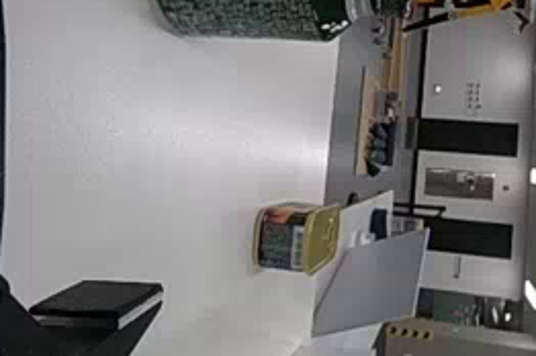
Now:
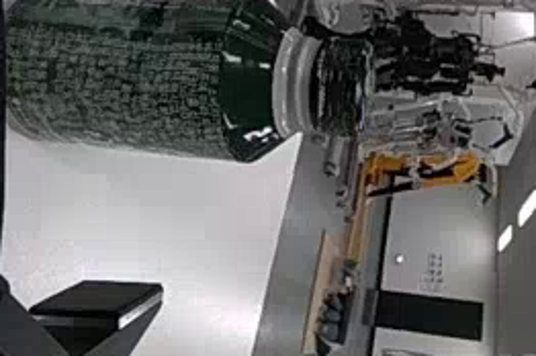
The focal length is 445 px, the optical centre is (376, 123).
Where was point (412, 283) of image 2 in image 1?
[450, 110]
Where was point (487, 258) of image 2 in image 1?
[524, 83]
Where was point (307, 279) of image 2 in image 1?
[354, 112]
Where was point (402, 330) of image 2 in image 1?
[442, 151]
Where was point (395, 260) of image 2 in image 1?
[434, 90]
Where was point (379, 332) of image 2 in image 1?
[421, 154]
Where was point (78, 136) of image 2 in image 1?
[215, 34]
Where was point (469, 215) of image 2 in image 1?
[505, 43]
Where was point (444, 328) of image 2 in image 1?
[482, 148]
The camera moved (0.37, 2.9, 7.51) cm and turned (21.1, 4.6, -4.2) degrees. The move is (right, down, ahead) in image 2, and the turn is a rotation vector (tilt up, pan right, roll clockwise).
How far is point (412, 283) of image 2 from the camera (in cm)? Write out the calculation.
In image 1: (450, 110)
Lens distortion: small
Without the rotation = (450, 110) rotated by (-21.1, -4.6, 4.2) degrees = (411, 284)
Parallax in x = 411 − 412 = -1 px, too small to triangulate
Depth by eye ≈ 967.2 cm
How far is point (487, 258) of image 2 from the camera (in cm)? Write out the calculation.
In image 1: (524, 83)
Lens distortion: small
Without the rotation = (524, 83) rotated by (-21.1, -4.6, 4.2) degrees = (486, 259)
Parallax in x = 486 − 487 = -1 px, too small to triangulate
Depth by eye ≈ 964.2 cm
